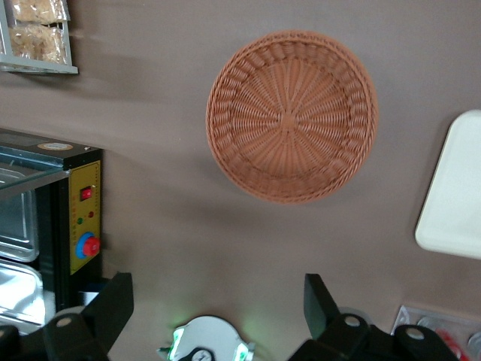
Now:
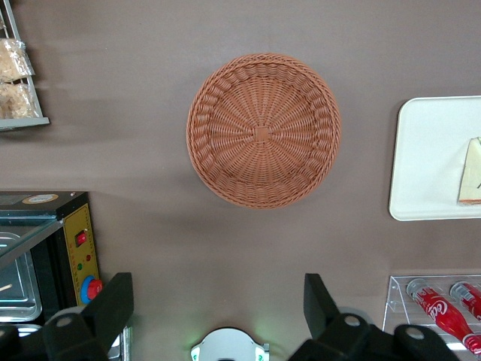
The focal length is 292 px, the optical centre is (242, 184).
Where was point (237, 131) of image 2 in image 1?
[262, 114]
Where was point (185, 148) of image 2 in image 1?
[204, 122]
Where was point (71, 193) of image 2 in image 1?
[86, 147]
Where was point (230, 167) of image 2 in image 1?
[247, 151]
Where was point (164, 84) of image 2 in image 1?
[196, 51]
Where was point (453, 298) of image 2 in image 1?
[470, 349]
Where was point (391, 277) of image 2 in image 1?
[402, 308]
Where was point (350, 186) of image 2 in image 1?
[375, 197]
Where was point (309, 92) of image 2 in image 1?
[348, 84]
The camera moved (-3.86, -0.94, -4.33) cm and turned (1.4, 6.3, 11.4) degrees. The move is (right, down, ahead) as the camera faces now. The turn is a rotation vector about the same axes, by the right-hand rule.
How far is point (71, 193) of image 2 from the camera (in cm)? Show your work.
In image 1: (86, 147)
Lens distortion: small
Corrected for the turn = (86, 147) rotated by (-1.4, -6.3, -11.4) degrees = (38, 189)
Parallax in x = 38 - 71 = -33 px
Pixels from centre = 38 - 242 = -204 px
Depth = (focal length * move right - pixels from centre * move ahead) / parallax = (292 * (-3.86) - (-204) * (-4.33)) / (-33) = (-1127.12 - 883.32) / (-33) = -2010.44 / (-33) = 60.9 cm
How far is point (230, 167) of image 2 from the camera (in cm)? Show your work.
In image 1: (247, 151)
Lens distortion: small
Corrected for the turn = (247, 151) rotated by (-1.4, -6.3, -11.4) degrees = (209, 161)
Parallax in x = 209 - 230 = -21 px
Pixels from centre = 209 - 242 = -33 px
Depth = (focal length * move right - pixels from centre * move ahead) / parallax = (292 * (-3.86) - (-33) * (-4.33)) / (-21) = (-1127.12 - 142.89) / (-21) = -1270.01 / (-21) = 60.5 cm
